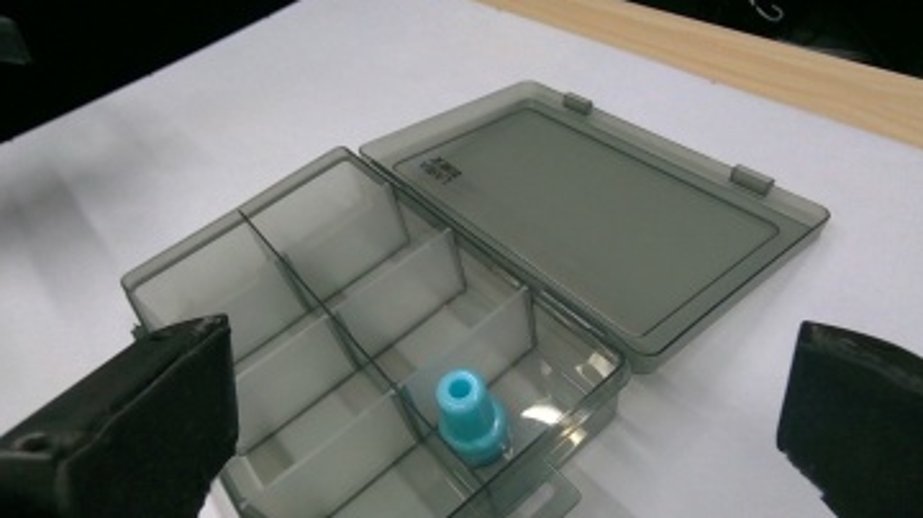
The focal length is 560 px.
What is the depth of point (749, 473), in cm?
19.7
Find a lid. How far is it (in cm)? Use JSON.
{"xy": [642, 229], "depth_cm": 27.2}
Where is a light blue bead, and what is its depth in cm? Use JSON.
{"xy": [473, 411], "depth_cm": 19.2}
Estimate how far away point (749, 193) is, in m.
0.27
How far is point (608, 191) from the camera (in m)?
0.29
